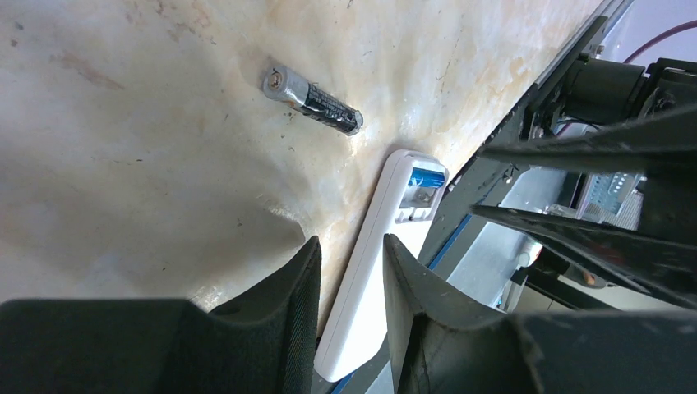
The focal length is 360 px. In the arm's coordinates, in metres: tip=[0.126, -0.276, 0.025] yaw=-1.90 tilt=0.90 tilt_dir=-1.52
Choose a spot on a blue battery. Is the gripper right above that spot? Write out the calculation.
Blue battery: at (424, 178)
Going straight down, the gripper lands at: (325, 226)
Offset right in the image ≈ 0.054 m
Offset up in the image ≈ 0.008 m
Image right, in the arm's axes = (cos(yaw), sin(yaw)) = (cos(-1.90), sin(-1.90)) = (-0.323, -0.946)
Image up, in the arm's axes = (-sin(yaw), cos(yaw)) = (0.946, -0.323)
Move = offset right × image right + offset up × image up = 0.054 × (-0.323, -0.946) + 0.008 × (0.946, -0.323) = (-0.010, -0.054) m
Goal = tip + move = (0.126, -0.276) + (-0.010, -0.054) = (0.116, -0.330) m
Length of the move = √((-0.010)² + (-0.054)²) = 0.055 m
Lined up (within 0.02 m)? 0.055 ≥ 0.02, so no
